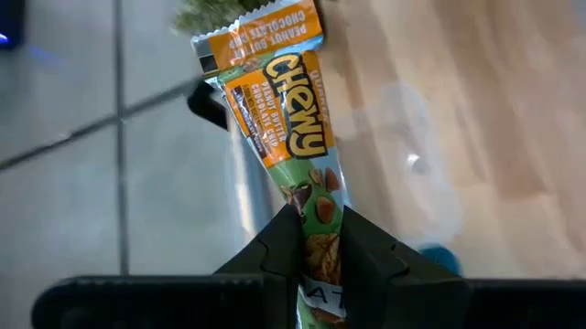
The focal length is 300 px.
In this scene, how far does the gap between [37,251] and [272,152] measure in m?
2.46

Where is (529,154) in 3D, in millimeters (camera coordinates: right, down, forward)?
(226, -12, 283)

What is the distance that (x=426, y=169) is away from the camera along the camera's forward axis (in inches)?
12.47

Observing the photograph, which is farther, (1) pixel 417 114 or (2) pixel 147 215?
(2) pixel 147 215

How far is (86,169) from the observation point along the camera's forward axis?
5.945ft

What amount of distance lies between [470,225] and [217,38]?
0.30 m

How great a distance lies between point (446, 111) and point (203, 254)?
1297mm

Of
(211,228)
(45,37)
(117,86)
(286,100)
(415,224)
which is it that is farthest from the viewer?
(45,37)

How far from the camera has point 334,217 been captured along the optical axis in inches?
3.49

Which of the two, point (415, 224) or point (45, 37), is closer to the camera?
point (415, 224)

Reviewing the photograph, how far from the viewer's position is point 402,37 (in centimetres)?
34.8

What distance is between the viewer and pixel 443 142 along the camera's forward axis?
1.032 feet

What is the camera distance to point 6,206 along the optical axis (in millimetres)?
2068

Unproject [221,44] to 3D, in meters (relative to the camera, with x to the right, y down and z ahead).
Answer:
(-0.023, -0.038, 0.091)

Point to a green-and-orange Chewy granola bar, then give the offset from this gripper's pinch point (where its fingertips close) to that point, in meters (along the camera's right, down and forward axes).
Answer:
(284, 118), offset (-0.013, -0.034, -0.020)

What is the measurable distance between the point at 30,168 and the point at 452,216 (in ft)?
8.73

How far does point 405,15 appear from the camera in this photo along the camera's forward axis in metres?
0.35

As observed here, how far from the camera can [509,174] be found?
28.7cm
